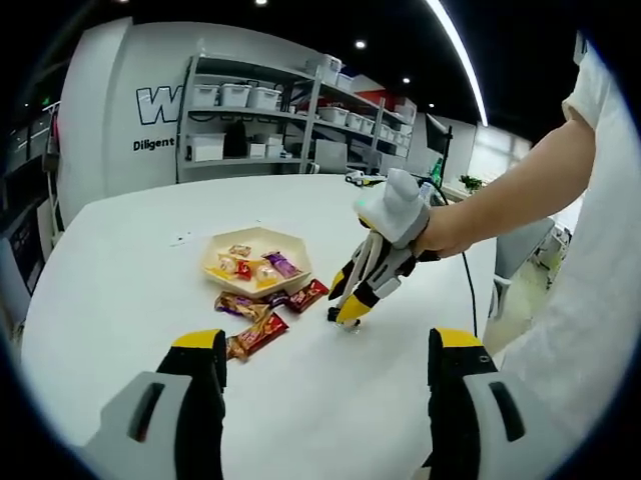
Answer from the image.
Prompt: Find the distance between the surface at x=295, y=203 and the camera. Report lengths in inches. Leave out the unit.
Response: 30.7

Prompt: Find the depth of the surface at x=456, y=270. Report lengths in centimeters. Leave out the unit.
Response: 51.1

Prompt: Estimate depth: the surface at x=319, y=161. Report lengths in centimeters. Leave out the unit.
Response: 271.9

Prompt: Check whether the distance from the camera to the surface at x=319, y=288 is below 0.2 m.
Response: no

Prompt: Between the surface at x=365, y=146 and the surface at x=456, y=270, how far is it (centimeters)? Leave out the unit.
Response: 401.1

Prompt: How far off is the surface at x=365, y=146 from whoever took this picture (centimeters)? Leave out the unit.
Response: 396.9

